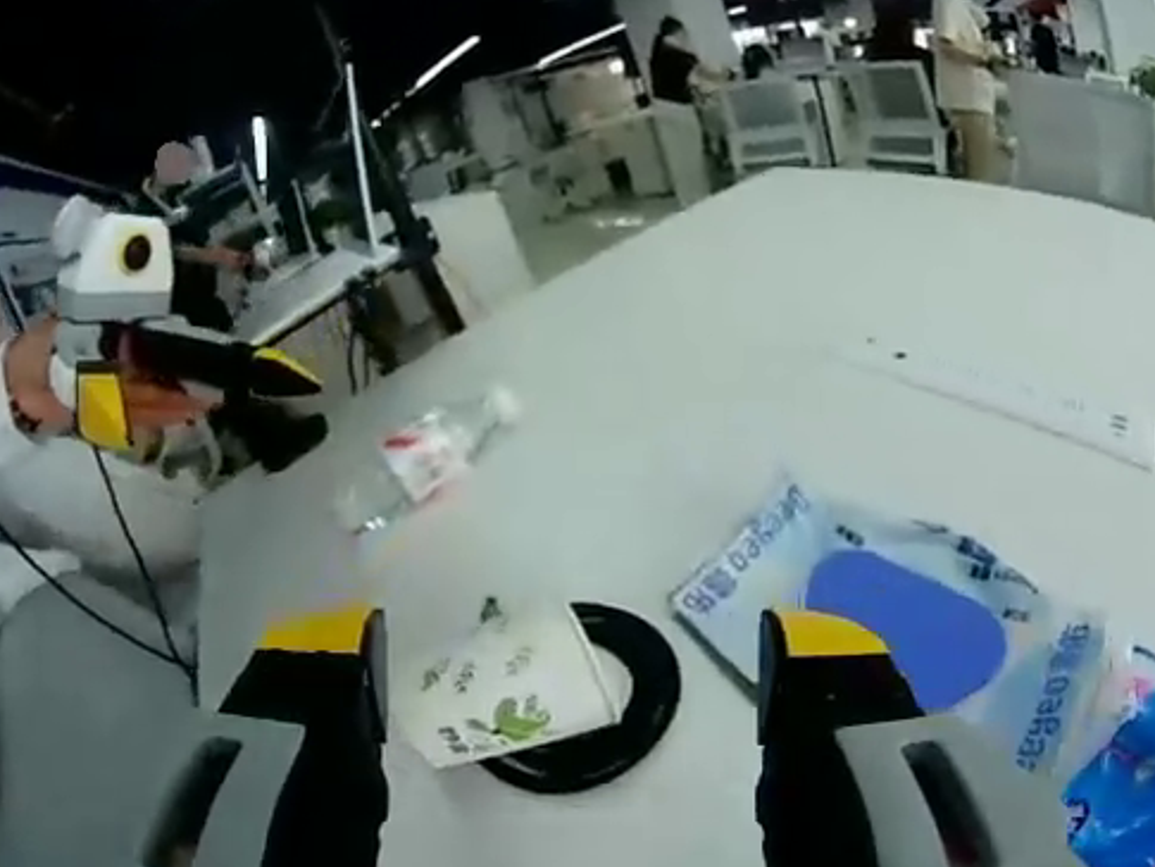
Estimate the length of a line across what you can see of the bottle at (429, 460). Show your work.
Real size ≈ 5.7 cm
Edges: (407, 425), (446, 487)
Size in the image = √((446 - 407)² + (487 - 425)²) = 73 px
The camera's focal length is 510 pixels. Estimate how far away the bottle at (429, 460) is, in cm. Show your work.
Depth = focal length · real size / size in the image = 510 · 5.7 / 73 = 39.8 cm
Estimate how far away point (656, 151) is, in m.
3.71
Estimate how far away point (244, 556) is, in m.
0.40
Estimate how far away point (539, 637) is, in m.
0.17
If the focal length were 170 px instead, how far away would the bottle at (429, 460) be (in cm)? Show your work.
Depth = focal length · real size / size in the image = 170 · 5.7 / 73 = 13.3 cm
